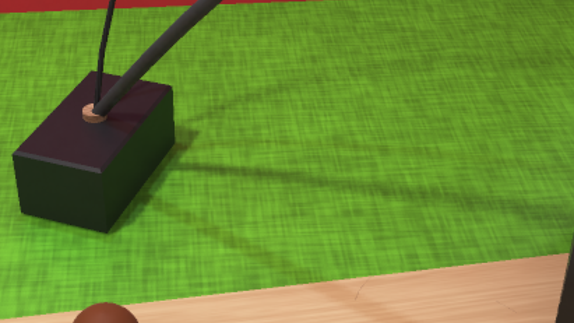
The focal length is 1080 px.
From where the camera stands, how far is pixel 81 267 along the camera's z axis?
65.4 centimetres

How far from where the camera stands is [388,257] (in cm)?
66.9

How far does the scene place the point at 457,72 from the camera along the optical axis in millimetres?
860

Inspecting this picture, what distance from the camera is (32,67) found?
85.5 cm

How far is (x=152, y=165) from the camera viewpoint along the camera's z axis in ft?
2.40

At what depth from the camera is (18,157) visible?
66.8 centimetres

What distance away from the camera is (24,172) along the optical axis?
673mm

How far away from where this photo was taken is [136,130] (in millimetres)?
693

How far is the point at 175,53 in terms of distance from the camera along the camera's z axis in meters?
0.88
